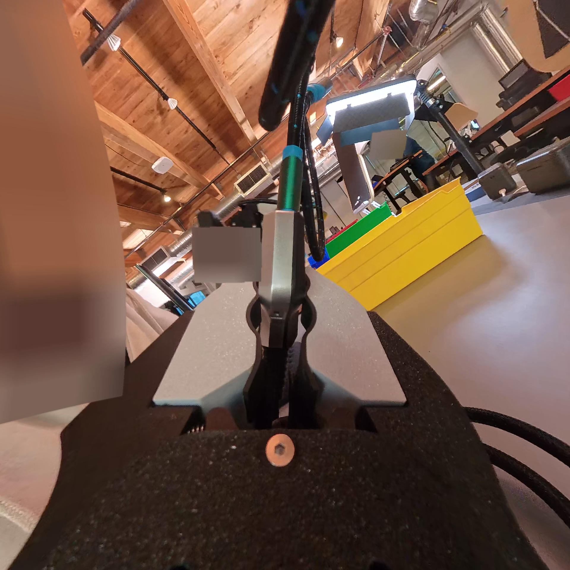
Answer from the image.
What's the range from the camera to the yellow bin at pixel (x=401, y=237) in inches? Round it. around 16 inches
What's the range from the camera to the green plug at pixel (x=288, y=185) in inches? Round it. around 4 inches
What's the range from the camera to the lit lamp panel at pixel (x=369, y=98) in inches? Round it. around 30 inches
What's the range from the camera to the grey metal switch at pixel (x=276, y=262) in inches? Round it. around 4 inches
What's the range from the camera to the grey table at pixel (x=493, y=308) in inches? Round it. around 9 inches
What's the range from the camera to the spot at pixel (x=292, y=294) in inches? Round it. around 4 inches
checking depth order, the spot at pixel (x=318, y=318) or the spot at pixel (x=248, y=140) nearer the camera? the spot at pixel (x=318, y=318)
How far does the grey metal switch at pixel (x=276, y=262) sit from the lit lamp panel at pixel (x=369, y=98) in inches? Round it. around 37 inches
